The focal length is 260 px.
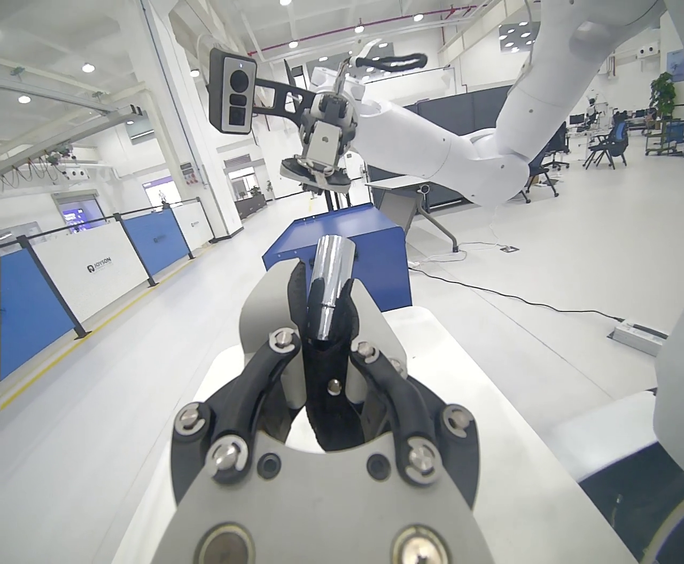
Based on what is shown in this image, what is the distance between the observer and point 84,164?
4.614 meters

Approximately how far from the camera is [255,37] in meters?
5.098

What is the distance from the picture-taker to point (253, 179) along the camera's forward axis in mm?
7128

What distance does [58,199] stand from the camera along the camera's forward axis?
4142 mm

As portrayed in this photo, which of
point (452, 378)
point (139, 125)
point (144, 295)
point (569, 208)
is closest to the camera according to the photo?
point (452, 378)

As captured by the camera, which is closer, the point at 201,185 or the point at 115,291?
the point at 115,291

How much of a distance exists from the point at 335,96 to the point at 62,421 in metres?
2.346

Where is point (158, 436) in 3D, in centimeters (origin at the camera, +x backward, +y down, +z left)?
(-124.0, 75.6, 85.3)

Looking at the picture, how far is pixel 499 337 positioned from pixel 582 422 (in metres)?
0.865

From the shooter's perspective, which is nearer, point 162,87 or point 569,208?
point 569,208

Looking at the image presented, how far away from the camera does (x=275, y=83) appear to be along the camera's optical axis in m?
0.261

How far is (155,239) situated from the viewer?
4.344 meters

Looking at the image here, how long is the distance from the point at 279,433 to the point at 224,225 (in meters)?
6.594

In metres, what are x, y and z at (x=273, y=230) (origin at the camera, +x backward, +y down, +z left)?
(-5.767, -1.264, 1.205)

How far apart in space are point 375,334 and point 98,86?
6.571m

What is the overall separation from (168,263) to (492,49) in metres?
8.016

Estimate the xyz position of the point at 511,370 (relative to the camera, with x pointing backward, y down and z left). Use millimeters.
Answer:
(-1160, 392, -862)

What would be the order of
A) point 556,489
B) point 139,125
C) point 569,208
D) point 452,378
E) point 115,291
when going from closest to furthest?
point 556,489 < point 452,378 < point 569,208 < point 115,291 < point 139,125

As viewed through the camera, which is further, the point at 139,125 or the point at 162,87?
the point at 139,125

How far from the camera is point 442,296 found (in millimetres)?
1876

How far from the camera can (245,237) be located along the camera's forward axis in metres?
5.998

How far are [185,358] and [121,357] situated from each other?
0.735 metres

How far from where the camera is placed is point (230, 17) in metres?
4.311
